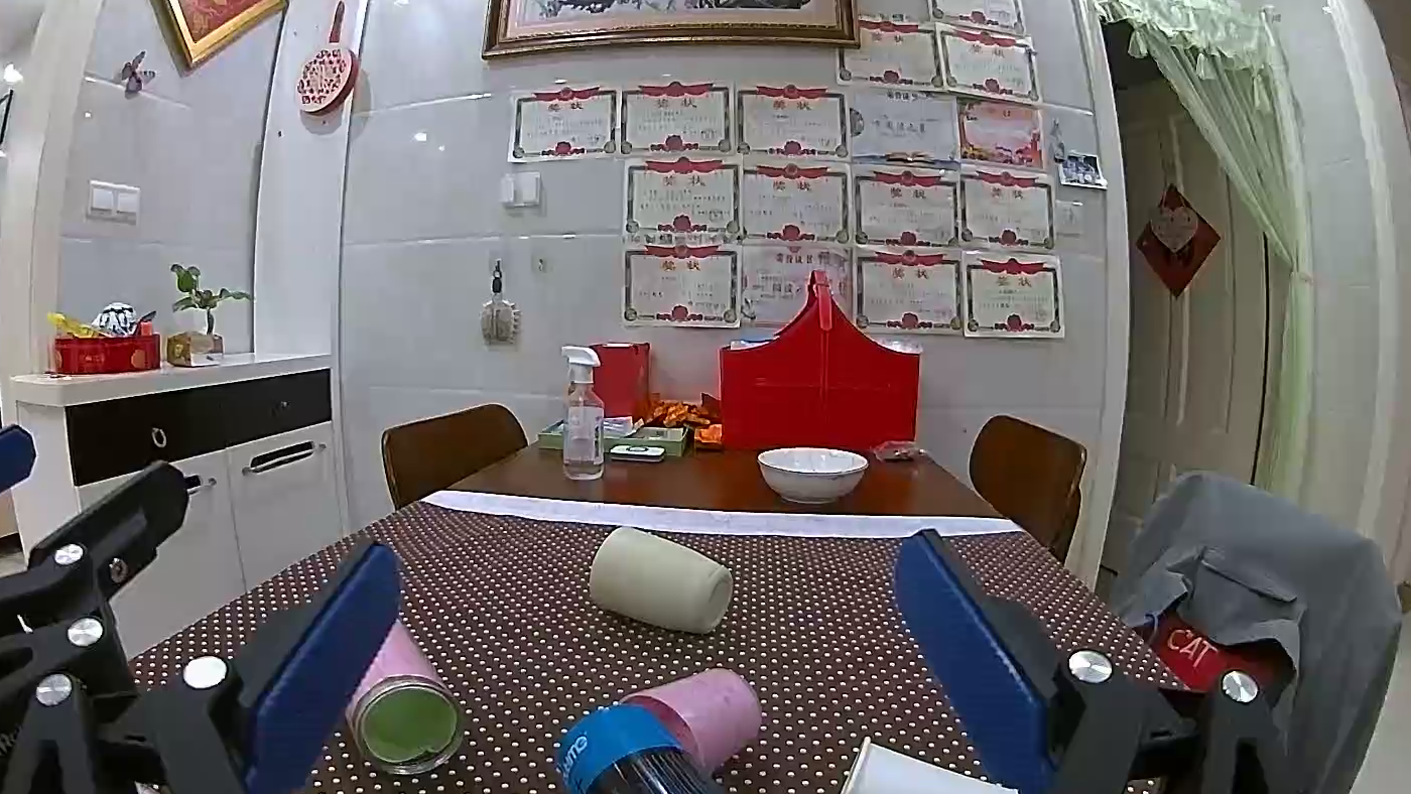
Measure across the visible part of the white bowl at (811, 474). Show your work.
Physical size: about 15.2 cm
Edges: (762, 476), (864, 476)
Apparent size = 864 - 762 = 102 px
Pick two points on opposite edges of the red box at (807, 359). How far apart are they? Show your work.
Physical size: about 42.4 cm
Edges: (719, 359), (920, 361)
Apparent size = sqrt((920 - 719)^2 + (361 - 359)^2) = 201 px
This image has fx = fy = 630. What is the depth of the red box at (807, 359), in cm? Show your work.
Depth = focal length * physical size / apparent size = 630 * 42.4 / 201 = 132.9 cm
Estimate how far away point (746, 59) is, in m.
1.403
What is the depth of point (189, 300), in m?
1.240
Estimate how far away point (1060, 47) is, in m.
1.242
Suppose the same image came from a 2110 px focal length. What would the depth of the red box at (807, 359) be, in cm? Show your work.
Depth = focal length * physical size / apparent size = 2110 * 42.4 / 201 = 445.1 cm
